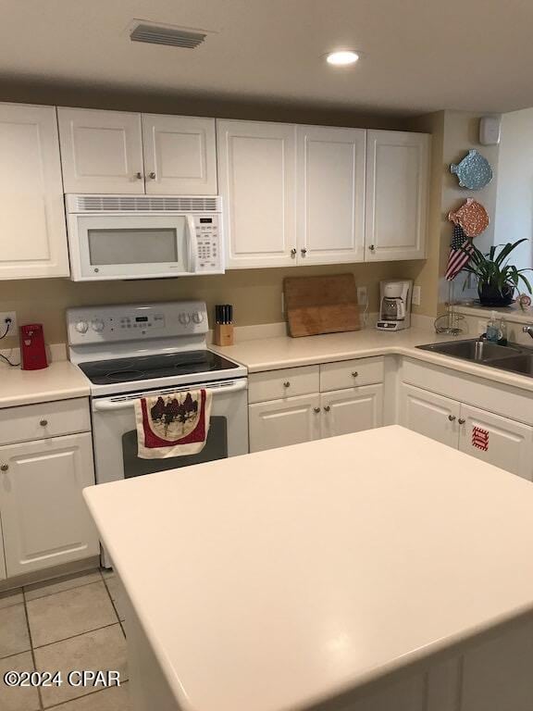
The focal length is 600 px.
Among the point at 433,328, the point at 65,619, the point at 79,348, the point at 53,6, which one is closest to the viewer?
the point at 53,6

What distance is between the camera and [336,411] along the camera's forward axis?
3.23 metres

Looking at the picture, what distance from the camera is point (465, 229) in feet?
12.0

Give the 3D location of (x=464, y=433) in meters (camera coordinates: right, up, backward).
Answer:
(0.98, -0.39, -2.97)

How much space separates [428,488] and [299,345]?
6.45ft

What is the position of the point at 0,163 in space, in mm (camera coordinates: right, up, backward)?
(-1157, 835, -2604)

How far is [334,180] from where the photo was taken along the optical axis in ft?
11.1

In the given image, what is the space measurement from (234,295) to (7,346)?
1268 mm

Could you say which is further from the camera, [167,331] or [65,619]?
[167,331]

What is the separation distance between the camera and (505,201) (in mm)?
4152

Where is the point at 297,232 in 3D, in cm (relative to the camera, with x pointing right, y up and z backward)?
(17, 68, -333)

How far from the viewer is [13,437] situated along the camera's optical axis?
2.50 m

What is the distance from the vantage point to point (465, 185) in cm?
362

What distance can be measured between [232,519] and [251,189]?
2207mm

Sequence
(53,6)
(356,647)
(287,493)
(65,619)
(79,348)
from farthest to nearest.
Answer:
1. (79,348)
2. (65,619)
3. (53,6)
4. (287,493)
5. (356,647)

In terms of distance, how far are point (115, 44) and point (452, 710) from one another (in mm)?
2260

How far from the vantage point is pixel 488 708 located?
3.82 ft

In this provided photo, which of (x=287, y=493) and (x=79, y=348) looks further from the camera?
(x=79, y=348)

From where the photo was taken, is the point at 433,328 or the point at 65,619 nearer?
the point at 65,619

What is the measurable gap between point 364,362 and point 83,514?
162 centimetres

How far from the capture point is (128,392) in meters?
2.66

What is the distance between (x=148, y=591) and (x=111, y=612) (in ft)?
5.45

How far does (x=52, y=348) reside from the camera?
3.10 m
